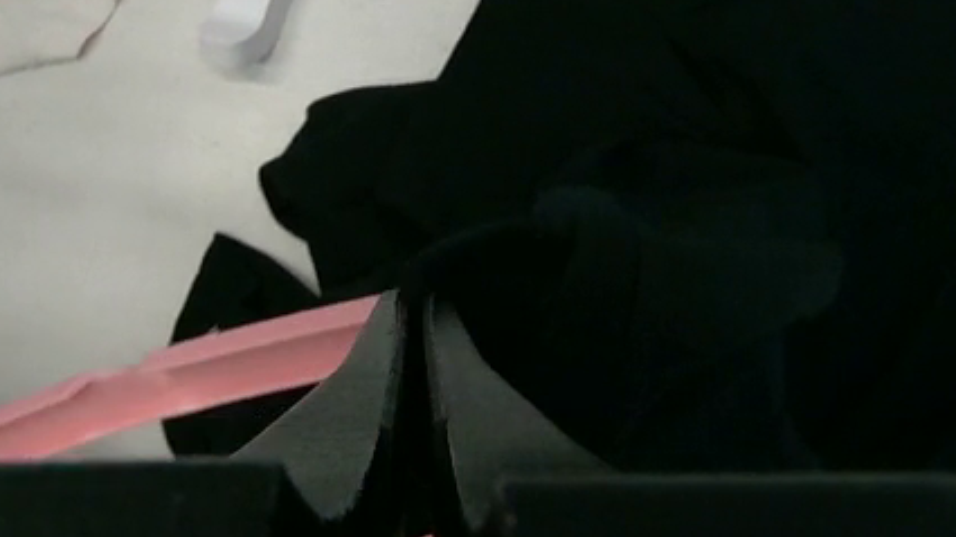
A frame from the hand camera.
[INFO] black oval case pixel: no black oval case visible
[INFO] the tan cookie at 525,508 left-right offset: no tan cookie visible
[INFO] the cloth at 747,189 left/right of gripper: right
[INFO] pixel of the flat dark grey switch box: not in view
